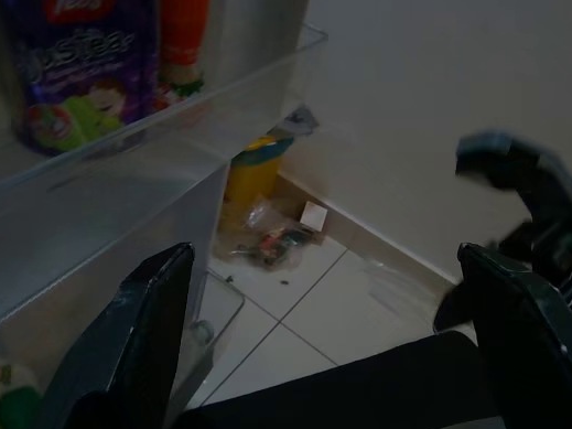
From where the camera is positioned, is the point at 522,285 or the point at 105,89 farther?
the point at 105,89

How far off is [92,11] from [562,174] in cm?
27.3

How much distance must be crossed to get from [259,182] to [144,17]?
0.862 meters

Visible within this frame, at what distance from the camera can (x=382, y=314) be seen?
3.604 feet

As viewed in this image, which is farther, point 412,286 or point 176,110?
point 412,286

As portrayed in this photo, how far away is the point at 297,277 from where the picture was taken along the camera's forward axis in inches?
43.62

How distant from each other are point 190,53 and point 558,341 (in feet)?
0.864

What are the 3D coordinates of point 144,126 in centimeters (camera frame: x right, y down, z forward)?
(-6.6, -4.1, 20.7)

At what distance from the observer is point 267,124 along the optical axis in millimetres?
357

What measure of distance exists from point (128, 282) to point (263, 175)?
999 millimetres

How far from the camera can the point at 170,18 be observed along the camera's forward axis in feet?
0.846

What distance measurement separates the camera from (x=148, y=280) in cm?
9.0

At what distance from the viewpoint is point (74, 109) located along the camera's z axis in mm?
217

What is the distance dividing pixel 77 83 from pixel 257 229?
882mm

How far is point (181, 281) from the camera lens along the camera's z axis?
0.104m

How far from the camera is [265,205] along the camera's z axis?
1091 millimetres

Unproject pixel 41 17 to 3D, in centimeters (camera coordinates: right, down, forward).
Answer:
(-10.4, -8.4, 18.7)

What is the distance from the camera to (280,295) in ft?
3.474

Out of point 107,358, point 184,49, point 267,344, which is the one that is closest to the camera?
point 107,358

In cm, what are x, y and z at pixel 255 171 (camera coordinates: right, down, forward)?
(-7.3, -10.1, 104.5)

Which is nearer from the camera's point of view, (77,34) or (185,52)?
(77,34)

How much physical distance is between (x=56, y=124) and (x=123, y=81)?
3.9 cm

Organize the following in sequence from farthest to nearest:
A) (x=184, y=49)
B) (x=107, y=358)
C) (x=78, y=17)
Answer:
(x=184, y=49) > (x=78, y=17) > (x=107, y=358)
